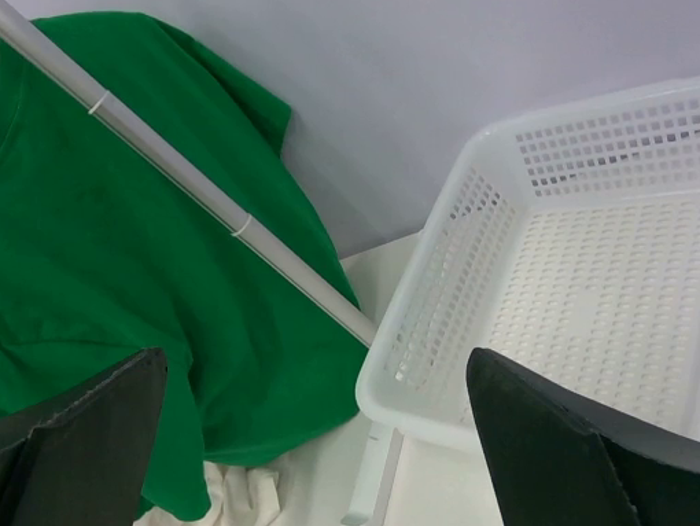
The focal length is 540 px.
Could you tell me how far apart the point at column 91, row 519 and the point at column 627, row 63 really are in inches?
22.8
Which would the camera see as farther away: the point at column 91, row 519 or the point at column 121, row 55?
point at column 121, row 55
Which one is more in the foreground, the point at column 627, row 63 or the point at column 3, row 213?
point at column 3, row 213
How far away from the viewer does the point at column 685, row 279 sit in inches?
18.2
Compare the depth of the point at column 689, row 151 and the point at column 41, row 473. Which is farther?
point at column 689, row 151
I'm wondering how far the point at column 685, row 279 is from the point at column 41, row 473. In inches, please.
19.9
